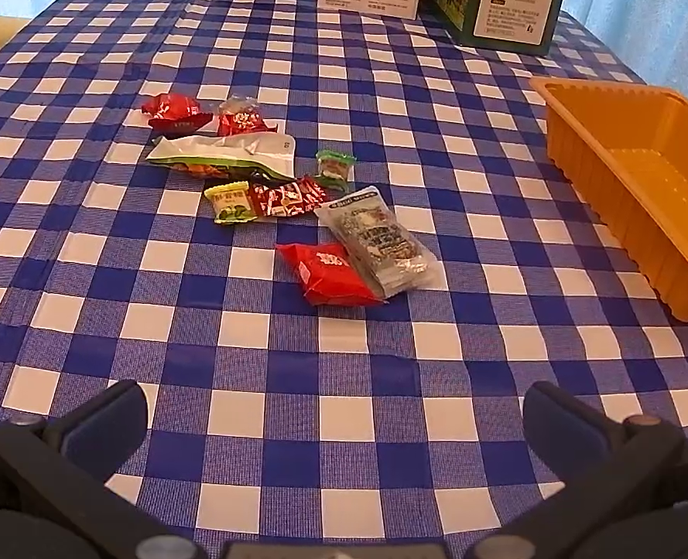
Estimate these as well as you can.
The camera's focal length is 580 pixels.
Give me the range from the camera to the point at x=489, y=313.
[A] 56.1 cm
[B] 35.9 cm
B
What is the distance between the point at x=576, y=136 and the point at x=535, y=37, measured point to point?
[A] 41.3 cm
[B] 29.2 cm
B
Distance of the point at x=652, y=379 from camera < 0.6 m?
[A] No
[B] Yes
B
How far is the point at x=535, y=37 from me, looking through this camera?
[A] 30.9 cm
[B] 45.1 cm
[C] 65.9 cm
C
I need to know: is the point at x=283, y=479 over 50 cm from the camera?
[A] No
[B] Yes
A
